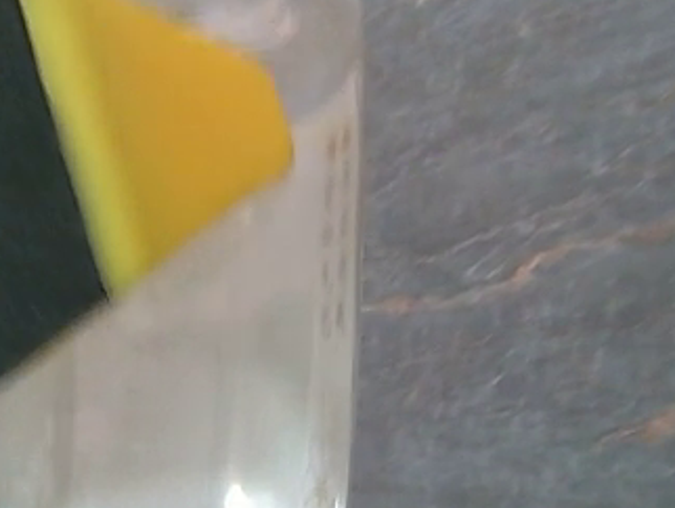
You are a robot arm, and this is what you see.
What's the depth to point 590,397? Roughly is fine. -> About 36cm.
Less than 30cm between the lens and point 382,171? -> No.
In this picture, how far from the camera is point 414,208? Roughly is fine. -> About 50cm.
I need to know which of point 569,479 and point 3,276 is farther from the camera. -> Point 569,479.
